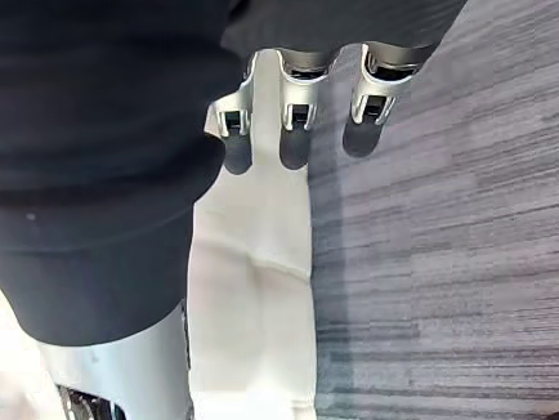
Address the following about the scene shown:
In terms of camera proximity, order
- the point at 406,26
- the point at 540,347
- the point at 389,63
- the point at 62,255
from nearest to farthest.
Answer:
the point at 62,255
the point at 406,26
the point at 389,63
the point at 540,347

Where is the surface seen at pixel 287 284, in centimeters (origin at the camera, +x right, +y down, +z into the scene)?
(1.4, 13.1, 68.3)

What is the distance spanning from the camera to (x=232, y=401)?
0.52 meters

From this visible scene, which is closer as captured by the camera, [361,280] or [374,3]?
[374,3]

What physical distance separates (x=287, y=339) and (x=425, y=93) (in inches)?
19.37

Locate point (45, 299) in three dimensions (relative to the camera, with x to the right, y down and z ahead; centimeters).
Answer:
(-4.0, 1.5, 6.2)

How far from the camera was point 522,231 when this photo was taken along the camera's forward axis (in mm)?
589

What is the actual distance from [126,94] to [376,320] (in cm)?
65.2

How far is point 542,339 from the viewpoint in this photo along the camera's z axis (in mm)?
538

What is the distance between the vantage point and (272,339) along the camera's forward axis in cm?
60.4

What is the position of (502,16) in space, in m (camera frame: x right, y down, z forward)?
(0.364, -0.317, 0.714)

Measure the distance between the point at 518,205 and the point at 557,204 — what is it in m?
0.04

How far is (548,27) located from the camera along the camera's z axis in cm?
66.7

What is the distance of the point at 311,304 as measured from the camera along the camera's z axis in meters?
0.69

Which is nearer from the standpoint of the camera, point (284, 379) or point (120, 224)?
point (120, 224)

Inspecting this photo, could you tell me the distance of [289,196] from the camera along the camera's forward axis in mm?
760

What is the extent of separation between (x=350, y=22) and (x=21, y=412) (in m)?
0.55

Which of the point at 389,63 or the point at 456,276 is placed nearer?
the point at 389,63

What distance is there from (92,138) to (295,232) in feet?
2.26

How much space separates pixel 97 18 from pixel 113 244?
0.108 feet

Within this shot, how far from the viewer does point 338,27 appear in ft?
0.24

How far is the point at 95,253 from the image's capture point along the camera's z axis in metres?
0.06

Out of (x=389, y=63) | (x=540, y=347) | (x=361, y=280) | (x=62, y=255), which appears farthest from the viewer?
(x=361, y=280)
